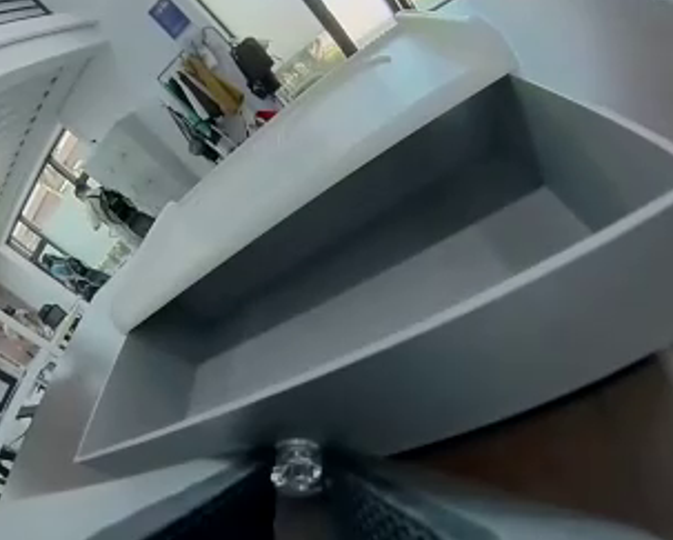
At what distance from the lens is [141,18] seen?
288.9cm

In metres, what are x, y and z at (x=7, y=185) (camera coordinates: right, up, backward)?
(-4.954, 1.354, -3.625)

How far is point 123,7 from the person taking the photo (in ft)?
9.058

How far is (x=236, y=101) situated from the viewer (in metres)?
3.327

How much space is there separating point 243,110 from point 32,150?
10.514 feet

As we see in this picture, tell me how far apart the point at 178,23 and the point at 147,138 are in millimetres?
1429

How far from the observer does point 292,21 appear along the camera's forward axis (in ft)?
11.383

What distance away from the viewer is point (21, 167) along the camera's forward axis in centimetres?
356.0

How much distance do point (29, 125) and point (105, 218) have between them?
1.901 metres

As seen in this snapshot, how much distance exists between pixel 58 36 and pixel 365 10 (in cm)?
340.7

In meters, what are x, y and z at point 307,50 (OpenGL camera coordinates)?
(-0.305, 2.732, -3.720)

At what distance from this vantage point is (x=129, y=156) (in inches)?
137.07

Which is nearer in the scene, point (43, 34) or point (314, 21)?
point (43, 34)

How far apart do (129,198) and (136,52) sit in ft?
5.938

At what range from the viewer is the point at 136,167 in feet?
11.742

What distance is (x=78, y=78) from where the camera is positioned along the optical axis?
10.164 feet

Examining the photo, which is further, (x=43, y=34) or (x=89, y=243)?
(x=89, y=243)

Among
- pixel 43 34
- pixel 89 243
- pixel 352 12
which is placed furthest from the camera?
pixel 89 243

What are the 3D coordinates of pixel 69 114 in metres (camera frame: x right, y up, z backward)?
(-3.435, 2.099, -3.363)

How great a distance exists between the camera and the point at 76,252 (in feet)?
15.993

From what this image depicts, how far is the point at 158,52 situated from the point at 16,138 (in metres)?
2.282

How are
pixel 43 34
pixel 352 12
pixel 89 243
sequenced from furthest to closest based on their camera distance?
1. pixel 89 243
2. pixel 352 12
3. pixel 43 34

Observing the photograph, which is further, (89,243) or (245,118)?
(89,243)
